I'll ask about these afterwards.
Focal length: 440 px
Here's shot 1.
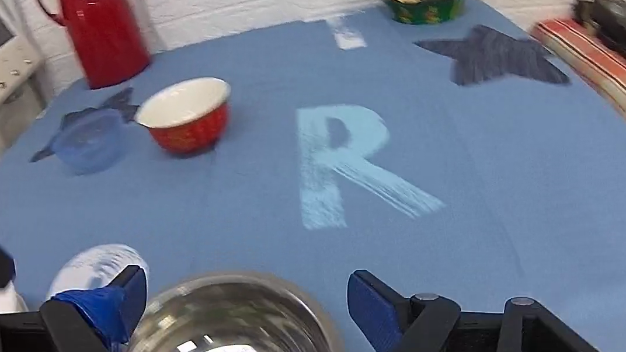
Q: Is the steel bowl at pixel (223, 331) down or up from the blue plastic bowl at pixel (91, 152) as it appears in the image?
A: down
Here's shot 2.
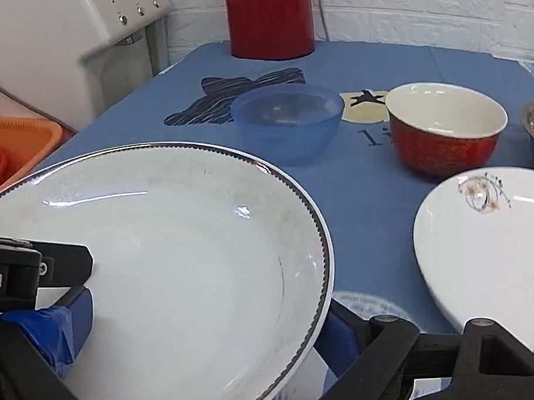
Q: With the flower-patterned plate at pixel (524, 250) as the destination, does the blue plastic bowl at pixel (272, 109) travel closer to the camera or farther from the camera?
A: closer
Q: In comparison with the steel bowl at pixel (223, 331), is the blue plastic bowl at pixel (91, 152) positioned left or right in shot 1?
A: left
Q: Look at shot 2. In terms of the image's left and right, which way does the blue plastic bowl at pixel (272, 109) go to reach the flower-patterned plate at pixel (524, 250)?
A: right
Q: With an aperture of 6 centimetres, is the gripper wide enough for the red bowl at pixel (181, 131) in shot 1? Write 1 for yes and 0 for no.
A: 0
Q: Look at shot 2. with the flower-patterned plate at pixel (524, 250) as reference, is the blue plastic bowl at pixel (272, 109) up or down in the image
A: up
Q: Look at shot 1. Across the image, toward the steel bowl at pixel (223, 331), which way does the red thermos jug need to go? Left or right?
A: right
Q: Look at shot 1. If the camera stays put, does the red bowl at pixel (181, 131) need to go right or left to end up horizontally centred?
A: right
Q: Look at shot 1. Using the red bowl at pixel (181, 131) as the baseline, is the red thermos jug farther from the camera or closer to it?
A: farther
